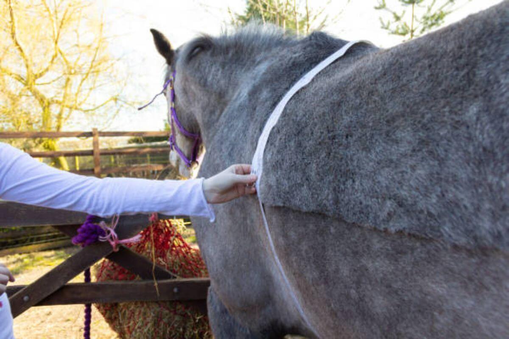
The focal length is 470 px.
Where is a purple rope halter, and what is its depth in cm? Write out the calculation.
Position in the image: (178, 124)
Opposite edges: (164, 83), (191, 164)
Size in pixels = sqrt((191 - 164)^2 + (164 - 83)^2) = 85 px
Physical size: about 34.5 cm
Depth = focal length * physical size / size in pixels = 470 * 34.5 / 85 = 190.8 cm
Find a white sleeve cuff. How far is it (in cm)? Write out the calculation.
Position in the image: (206, 204)
Opposite edges: (200, 179), (213, 222)
Size in pixels = sqrt((213 - 200)^2 + (222 - 179)^2) = 45 px
Physical size: about 11.3 cm
Depth = focal length * physical size / size in pixels = 470 * 11.3 / 45 = 118.0 cm
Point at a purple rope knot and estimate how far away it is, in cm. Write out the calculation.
Position in the image: (88, 232)
Opposite edges: (76, 244), (96, 217)
Size in pixels = sqrt((96 - 76)^2 + (244 - 217)^2) = 34 px
Physical size: about 13.4 cm
Depth = focal length * physical size / size in pixels = 470 * 13.4 / 34 = 185.2 cm
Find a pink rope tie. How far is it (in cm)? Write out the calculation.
Position in the image: (113, 234)
Opposite edges: (99, 225), (137, 242)
Size in pixels = sqrt((137 - 99)^2 + (242 - 225)^2) = 42 px
Physical size: about 16.3 cm
Depth = focal length * physical size / size in pixels = 470 * 16.3 / 42 = 182.4 cm
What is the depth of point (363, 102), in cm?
97.2
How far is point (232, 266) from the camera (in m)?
1.357
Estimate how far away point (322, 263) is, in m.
1.019
